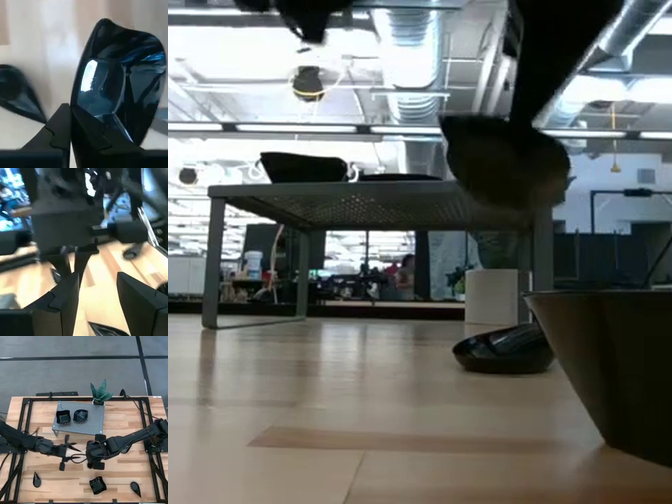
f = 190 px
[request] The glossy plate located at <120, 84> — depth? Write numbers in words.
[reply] one hundred twenty-two millimetres
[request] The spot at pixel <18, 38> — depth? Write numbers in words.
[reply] two hundred twenty-seven millimetres
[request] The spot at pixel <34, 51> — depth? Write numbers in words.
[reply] two hundred thirty-three millimetres
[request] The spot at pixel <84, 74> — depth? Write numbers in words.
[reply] one hundred twelve millimetres
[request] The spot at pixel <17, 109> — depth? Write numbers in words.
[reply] two hundred fifteen millimetres
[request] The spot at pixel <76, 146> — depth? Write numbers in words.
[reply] eighty-nine millimetres
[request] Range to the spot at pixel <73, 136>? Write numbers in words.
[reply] ninety-one millimetres
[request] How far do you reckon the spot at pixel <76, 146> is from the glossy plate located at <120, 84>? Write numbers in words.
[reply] fifty-one millimetres
